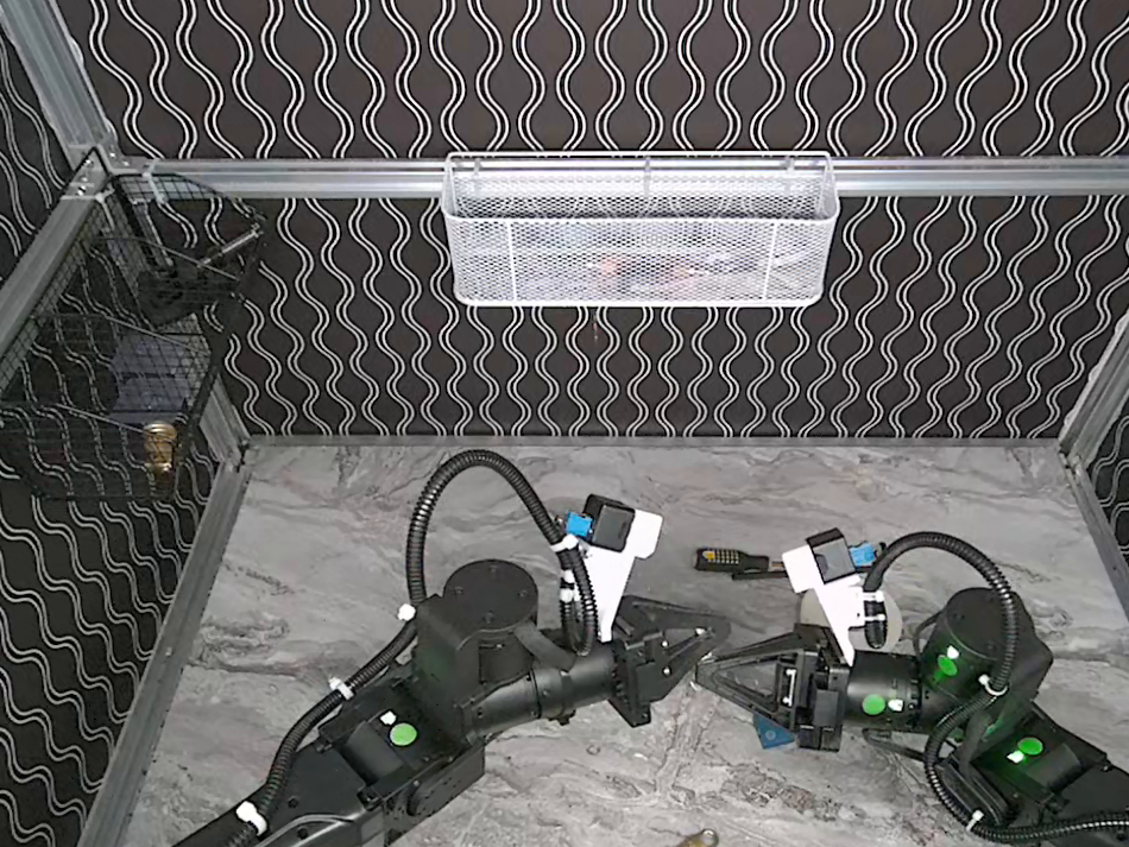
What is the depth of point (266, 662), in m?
1.010
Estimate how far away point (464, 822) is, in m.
0.888
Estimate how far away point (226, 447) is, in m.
1.235
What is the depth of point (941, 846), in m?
0.876
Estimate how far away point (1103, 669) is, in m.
1.004
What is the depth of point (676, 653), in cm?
64.4
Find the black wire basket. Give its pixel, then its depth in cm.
(102, 367), 94.3 cm
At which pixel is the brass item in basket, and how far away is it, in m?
(161, 436), 0.820 m
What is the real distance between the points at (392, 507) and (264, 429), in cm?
25.6
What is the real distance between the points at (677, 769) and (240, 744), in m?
0.466
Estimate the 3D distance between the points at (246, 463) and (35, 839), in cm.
55.1
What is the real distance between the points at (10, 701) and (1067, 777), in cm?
87.4
